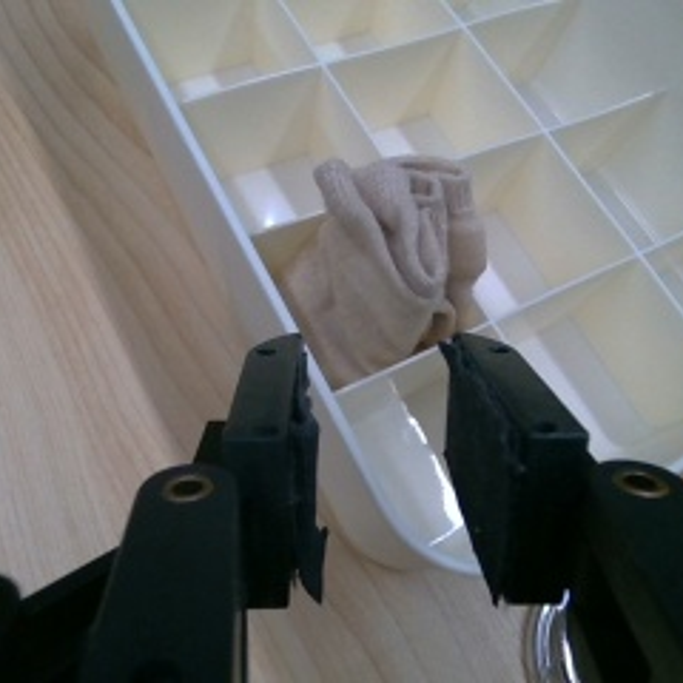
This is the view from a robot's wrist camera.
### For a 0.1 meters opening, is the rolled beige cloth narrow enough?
Yes.

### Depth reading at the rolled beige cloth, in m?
Looks like 0.164 meters.

